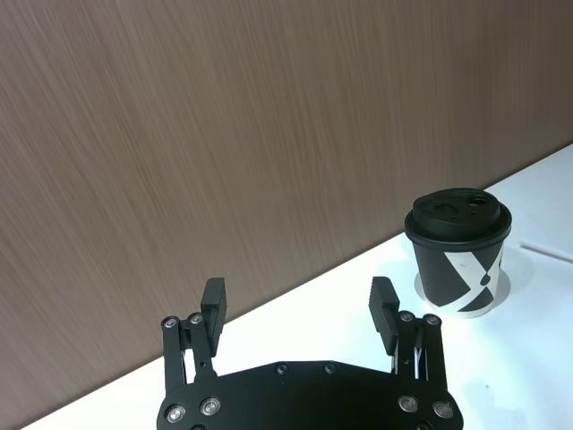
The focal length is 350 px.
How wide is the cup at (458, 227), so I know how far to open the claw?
Something like 7.8 centimetres.
